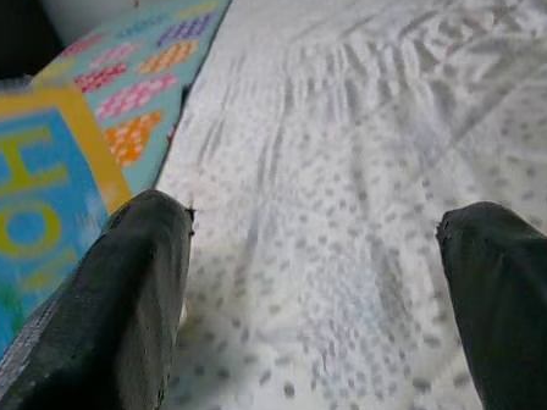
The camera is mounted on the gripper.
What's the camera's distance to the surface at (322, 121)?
Estimated at 47.2 cm.
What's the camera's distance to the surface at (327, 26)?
Estimated at 72.5 cm.
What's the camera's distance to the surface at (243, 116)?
Estimated at 54.8 cm.
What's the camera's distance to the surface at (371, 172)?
Estimated at 37.1 cm.
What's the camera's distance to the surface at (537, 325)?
Estimated at 6.7 cm.
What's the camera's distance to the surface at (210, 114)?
Estimated at 58.8 cm.
